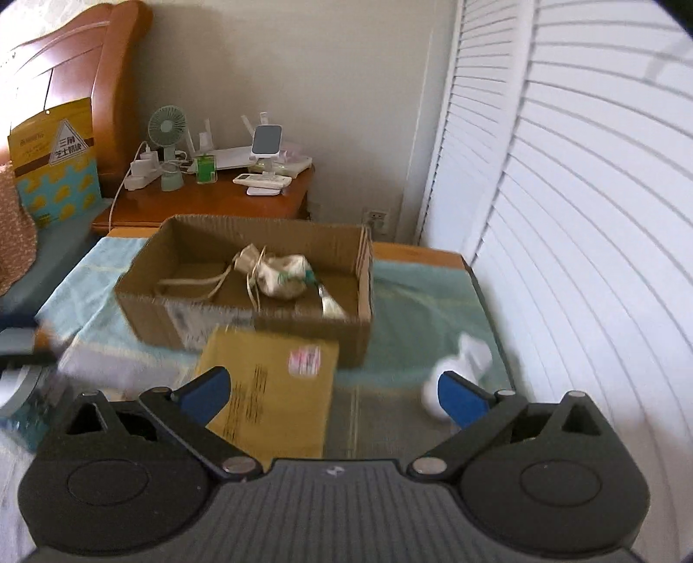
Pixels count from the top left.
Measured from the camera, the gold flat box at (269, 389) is 0.192 m away.
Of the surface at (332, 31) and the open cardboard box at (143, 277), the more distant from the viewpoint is the surface at (332, 31).
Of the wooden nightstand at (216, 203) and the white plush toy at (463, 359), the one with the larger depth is the wooden nightstand.
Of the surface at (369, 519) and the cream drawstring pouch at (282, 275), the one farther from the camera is the cream drawstring pouch at (282, 275).
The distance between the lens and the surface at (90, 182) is 0.645 m.
